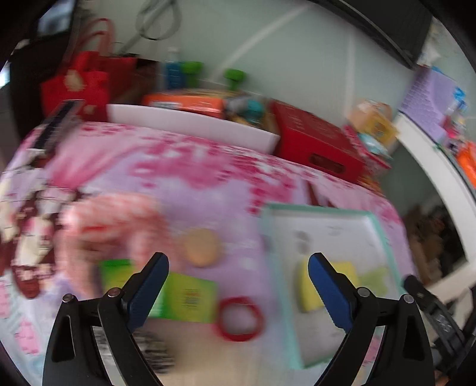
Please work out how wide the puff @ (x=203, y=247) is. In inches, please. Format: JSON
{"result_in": 2.0}
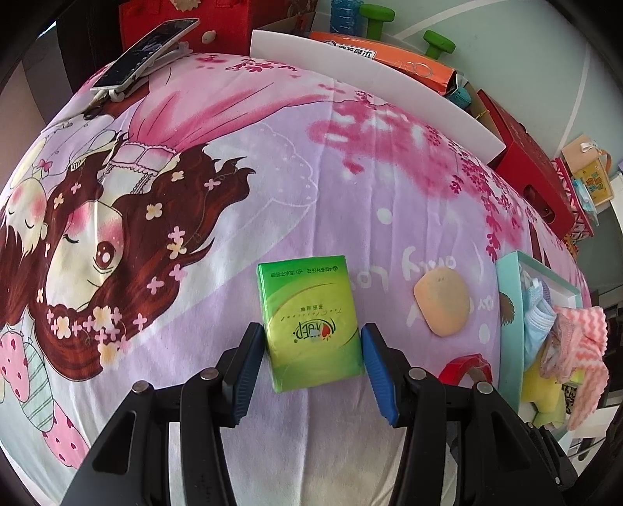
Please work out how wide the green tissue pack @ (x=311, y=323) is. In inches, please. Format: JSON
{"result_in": 1.8}
